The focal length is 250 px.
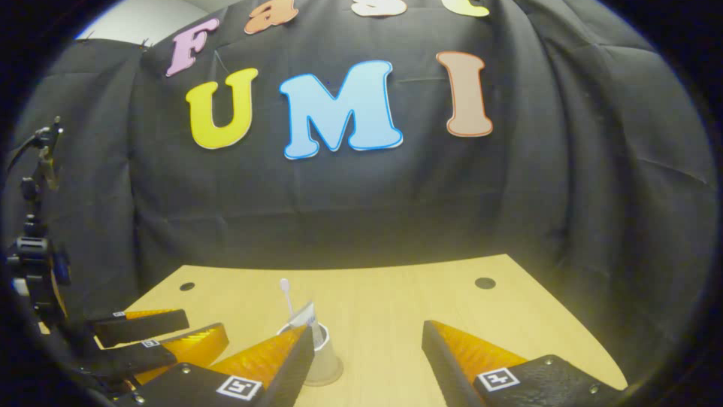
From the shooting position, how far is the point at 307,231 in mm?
705

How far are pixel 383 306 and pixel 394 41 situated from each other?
0.812 metres

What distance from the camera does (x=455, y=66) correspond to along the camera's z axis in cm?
55.1

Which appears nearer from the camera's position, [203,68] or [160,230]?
[203,68]

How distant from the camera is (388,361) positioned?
31.6 centimetres

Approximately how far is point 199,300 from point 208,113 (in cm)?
68.1

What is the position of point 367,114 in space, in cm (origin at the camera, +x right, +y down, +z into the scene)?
(1.7, -27.3, 61.3)

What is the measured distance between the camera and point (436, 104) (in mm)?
584

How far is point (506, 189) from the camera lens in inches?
23.93

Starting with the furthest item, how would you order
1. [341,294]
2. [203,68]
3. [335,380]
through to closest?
[203,68], [341,294], [335,380]

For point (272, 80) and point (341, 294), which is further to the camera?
point (272, 80)

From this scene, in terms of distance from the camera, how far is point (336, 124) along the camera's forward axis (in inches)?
24.89

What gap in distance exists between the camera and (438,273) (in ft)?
1.913

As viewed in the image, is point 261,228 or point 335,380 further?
point 261,228

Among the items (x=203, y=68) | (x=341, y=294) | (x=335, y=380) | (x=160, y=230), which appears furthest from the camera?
(x=160, y=230)

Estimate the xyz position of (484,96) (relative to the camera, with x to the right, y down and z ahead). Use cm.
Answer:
(34.6, -35.1, 56.0)

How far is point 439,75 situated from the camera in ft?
1.860

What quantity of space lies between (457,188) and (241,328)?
2.164 feet

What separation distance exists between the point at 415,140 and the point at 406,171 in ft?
0.326

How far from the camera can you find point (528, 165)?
0.579 m

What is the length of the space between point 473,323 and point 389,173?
457 millimetres

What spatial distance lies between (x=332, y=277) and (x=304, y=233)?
0.599ft

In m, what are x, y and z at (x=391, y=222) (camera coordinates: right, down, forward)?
(0.083, 0.059, 0.666)
